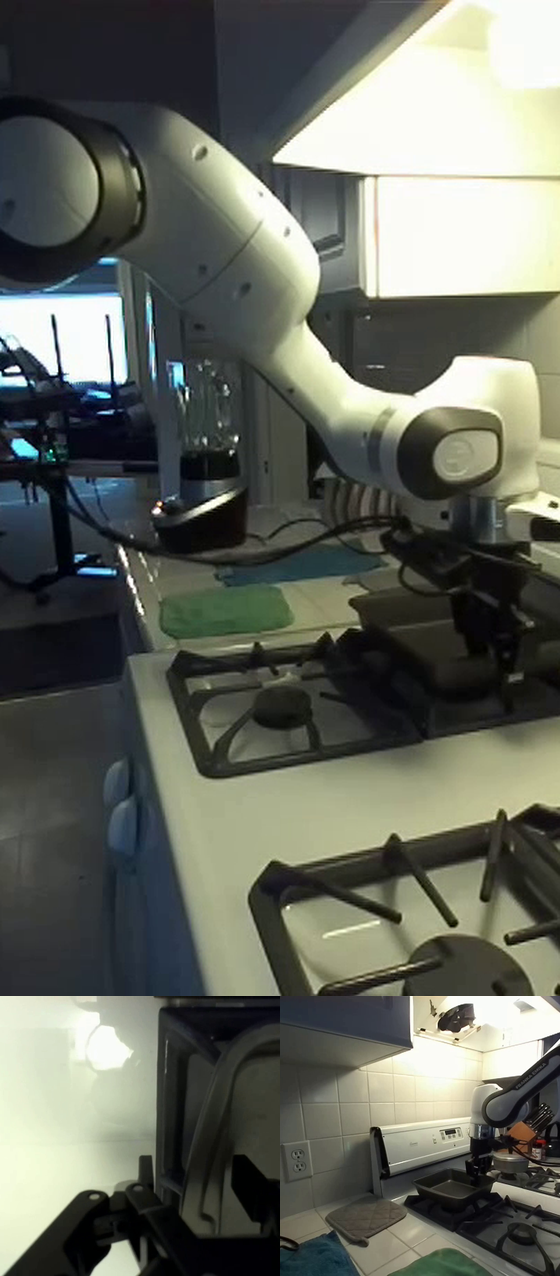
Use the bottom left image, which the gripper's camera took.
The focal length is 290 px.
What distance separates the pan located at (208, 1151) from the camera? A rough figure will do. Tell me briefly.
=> Close to 140 mm.
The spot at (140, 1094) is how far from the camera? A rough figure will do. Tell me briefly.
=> Roughly 194 mm.
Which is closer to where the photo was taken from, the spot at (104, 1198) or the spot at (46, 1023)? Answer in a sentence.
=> That's the spot at (104, 1198).
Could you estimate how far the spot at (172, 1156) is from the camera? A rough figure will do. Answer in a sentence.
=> Its depth is about 211 mm.
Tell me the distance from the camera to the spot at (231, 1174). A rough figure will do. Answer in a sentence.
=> The spot at (231, 1174) sits about 169 mm away.
